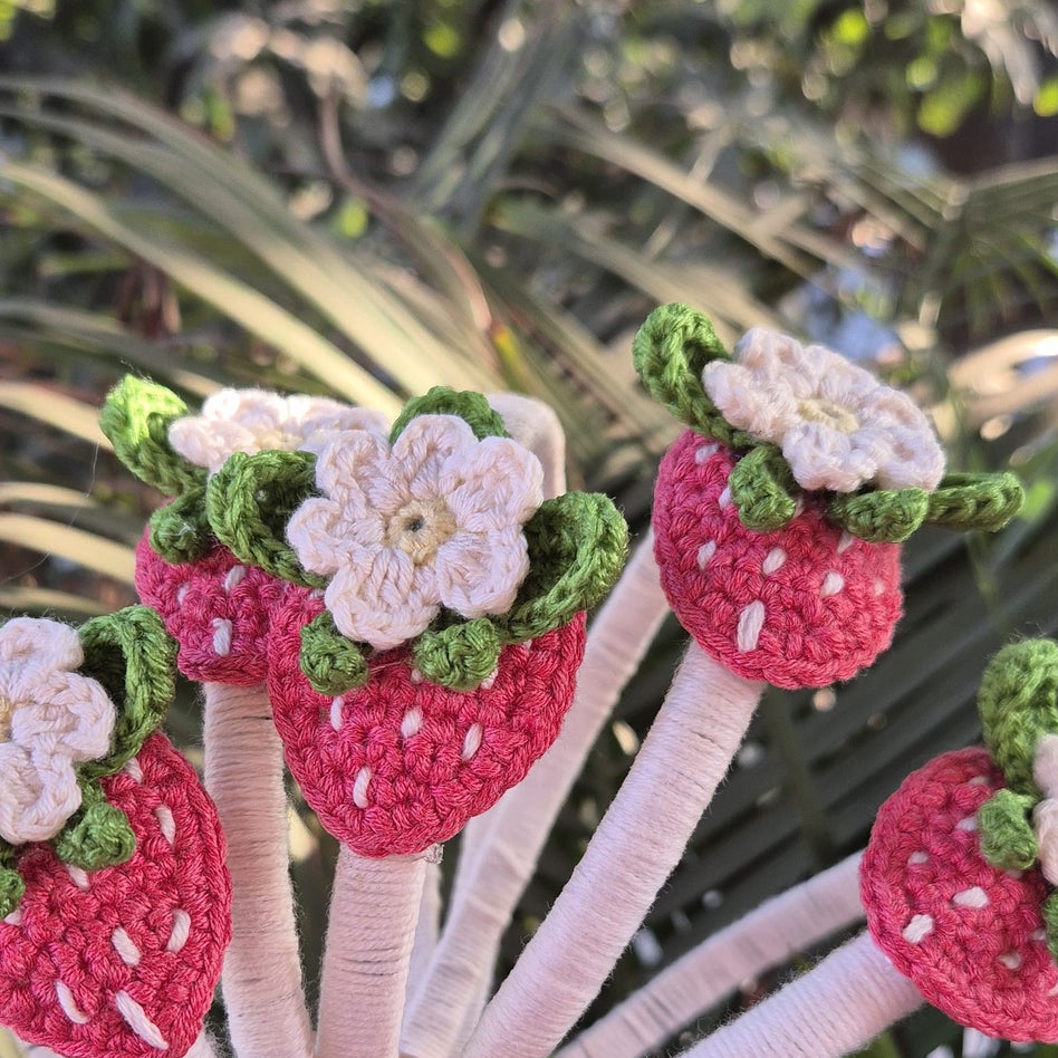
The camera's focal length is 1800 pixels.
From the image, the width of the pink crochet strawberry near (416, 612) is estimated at 2.0 inches.
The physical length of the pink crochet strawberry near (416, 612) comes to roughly 2.9 inches.
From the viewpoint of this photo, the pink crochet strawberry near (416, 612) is 11.2 inches away.
